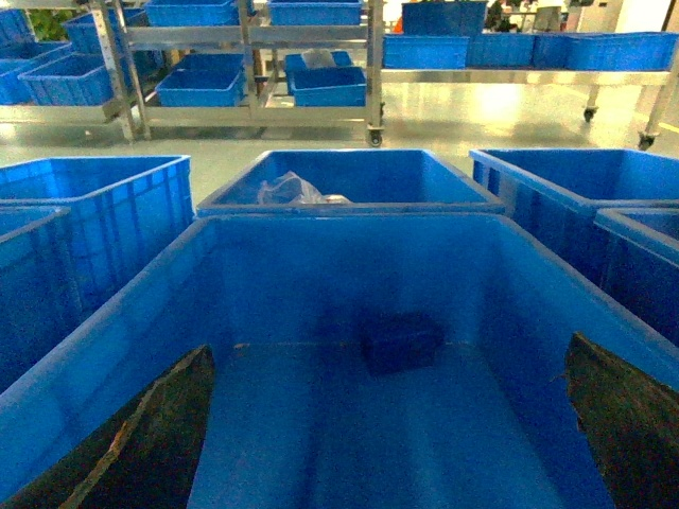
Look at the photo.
(1) is point (190,467) nearer to camera compared to point (48,196)
Write 1 for yes and 0 for no.
Solution: 1
(2) I want to know how far point (503,278) is from the camera. Give it in inches. Leave out the unit.
Solution: 16.4
(3) Point (479,167) and point (530,274): which one is nearer to the camera?
Solution: point (530,274)
(4) Where along the depth axis is point (435,480), counting from the camera in inches? Leave out the unit.
Solution: 13.3
(5) Find the distance between point (530,274) and point (238,266). Give it in inches. Leave out the unit.
Solution: 11.6
(6) What's the distance between point (190,467) and point (479,167) in inches? Leave out the unit.
Solution: 33.2
